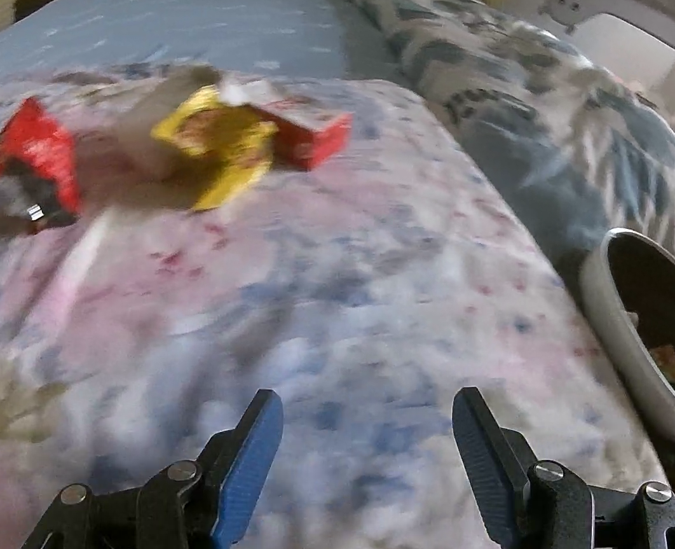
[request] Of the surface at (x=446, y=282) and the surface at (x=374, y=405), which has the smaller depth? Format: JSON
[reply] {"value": "surface at (x=374, y=405)"}
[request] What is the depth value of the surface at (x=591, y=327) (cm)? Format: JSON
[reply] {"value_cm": 22.4}
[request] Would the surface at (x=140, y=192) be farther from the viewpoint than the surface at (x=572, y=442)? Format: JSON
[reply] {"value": true}
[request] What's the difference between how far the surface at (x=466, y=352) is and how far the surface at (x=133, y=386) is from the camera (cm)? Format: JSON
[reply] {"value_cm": 4.2}
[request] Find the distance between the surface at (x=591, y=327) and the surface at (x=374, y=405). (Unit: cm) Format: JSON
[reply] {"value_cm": 17.2}
